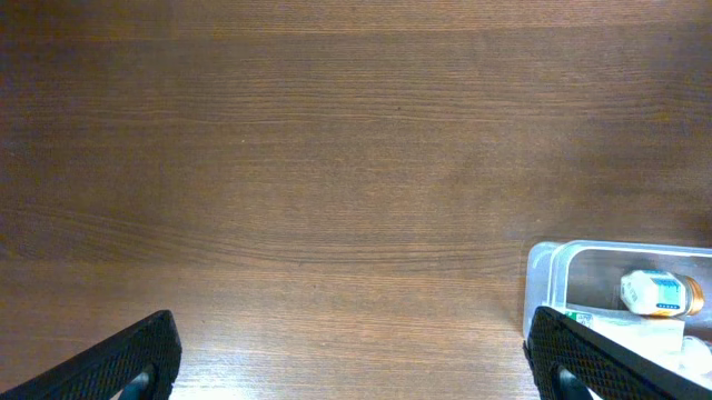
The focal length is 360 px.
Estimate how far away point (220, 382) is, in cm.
42.6
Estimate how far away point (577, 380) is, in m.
0.076
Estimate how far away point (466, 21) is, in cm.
40.9
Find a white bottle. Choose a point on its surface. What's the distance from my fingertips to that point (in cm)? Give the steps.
Where the fingertips would meet: pixel (354, 328), depth: about 9.5 cm
White bottle: pixel (661, 293), depth: about 33.9 cm
Forward = object depth - fingertip depth = 33.9 - 9.5 = 24.4 cm
Right of the fingertips: about 28.9 cm
Down from the fingertips: about 5.5 cm
Total distance = sqrt(forward^2 + right^2 + down^2) = sqrt(24.4^2 + 28.9^2 + 5.5^2) = 38.2 cm
